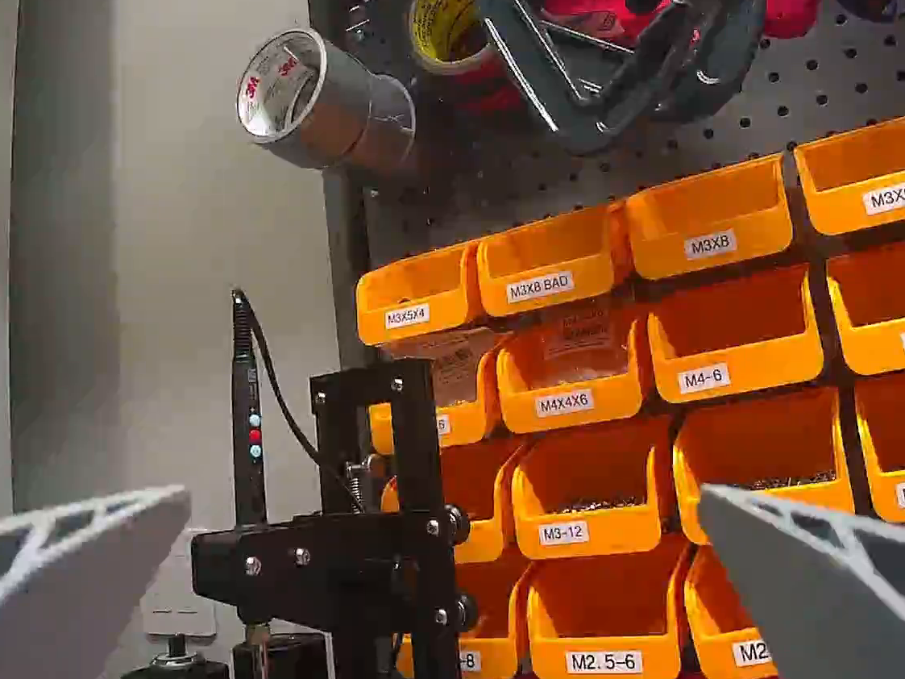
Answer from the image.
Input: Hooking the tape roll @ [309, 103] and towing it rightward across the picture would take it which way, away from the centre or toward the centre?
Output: toward the centre
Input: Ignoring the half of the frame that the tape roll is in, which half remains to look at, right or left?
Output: right
